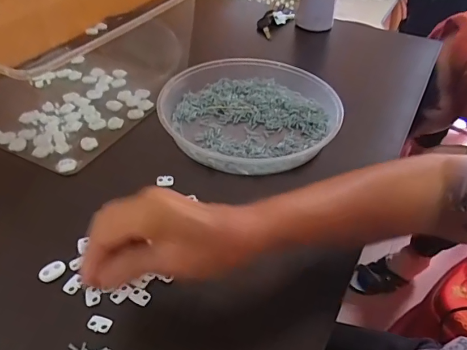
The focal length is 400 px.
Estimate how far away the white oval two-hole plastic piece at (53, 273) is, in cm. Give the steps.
Endpoints: (39, 279), (65, 263)
Actual size ≈ 2.7 cm
Size in pixels = √((65 - 39)² + (279 - 263)²) = 31 px
Distance = focal length × actual size / size in pixels = 400 × 2.7 / 31 = 34.8 cm
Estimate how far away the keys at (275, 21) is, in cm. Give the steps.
Endpoints: (259, 32), (287, 8)
Actual size ≈ 7.2 cm
Size in pixels = √((287 - 259)² + (32 - 8)²) = 37 px
Distance = focal length × actual size / size in pixels = 400 × 7.2 / 37 = 77.8 cm
